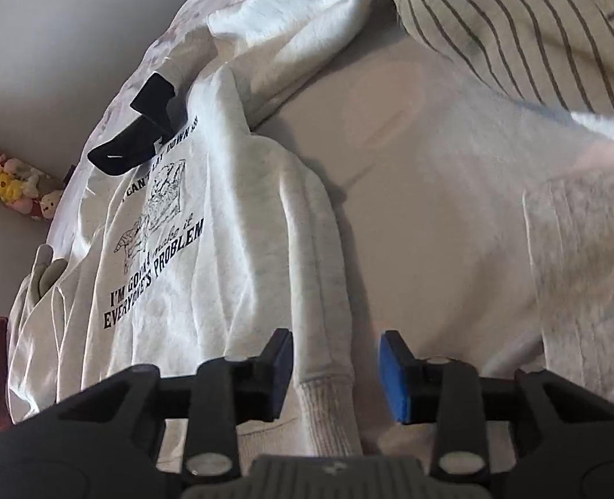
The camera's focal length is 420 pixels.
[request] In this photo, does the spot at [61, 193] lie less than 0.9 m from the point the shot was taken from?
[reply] No
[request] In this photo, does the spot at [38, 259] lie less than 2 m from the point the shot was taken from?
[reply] Yes
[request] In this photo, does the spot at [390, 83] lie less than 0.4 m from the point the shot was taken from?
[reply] Yes
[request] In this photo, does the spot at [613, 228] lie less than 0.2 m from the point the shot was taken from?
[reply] Yes
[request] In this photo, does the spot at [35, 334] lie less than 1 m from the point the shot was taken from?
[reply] Yes
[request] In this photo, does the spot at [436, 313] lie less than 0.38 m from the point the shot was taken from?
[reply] Yes
